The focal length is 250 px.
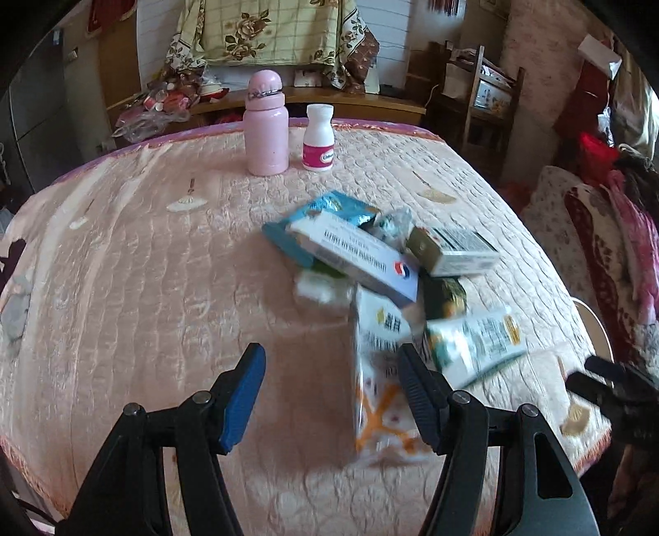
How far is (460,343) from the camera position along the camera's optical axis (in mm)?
145

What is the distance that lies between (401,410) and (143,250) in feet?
1.05

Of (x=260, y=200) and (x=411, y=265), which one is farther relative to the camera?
(x=260, y=200)

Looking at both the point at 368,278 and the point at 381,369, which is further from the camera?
the point at 368,278

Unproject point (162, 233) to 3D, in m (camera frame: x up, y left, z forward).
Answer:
(0.065, 0.217, 0.273)

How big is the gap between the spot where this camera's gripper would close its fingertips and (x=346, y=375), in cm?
6.7

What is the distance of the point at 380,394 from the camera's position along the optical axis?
0.13 m

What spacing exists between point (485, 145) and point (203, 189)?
1590 mm

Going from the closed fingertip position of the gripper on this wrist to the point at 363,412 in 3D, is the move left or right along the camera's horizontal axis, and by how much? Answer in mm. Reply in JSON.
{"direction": "right", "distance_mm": 18}

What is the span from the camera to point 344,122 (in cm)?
58.8

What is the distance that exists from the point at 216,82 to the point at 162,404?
1.56m

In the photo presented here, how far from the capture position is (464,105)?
3.196 feet

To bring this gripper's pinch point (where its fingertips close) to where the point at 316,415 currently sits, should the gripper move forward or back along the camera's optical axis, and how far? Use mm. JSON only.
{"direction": "forward", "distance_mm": 34}

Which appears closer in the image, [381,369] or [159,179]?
[381,369]

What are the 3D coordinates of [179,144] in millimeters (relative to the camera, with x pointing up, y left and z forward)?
(345, 373, 479)

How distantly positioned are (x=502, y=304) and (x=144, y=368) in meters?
0.37

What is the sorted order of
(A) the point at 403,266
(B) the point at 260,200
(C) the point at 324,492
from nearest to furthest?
1. (C) the point at 324,492
2. (A) the point at 403,266
3. (B) the point at 260,200

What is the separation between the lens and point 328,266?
21.8 centimetres

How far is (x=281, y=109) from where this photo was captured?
29.5cm

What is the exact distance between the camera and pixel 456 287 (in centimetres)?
21.8

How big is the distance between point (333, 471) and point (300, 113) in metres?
1.50

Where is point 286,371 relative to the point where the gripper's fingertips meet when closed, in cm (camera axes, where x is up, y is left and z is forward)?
(-3.3, 3.3, 5.4)

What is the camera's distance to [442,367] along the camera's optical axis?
0.444 ft

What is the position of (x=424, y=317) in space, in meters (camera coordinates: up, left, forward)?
(-0.031, -0.088, 0.221)

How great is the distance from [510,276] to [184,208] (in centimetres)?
45.1

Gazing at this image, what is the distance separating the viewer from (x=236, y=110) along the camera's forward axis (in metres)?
1.09

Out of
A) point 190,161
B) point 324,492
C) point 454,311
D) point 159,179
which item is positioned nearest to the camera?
point 324,492
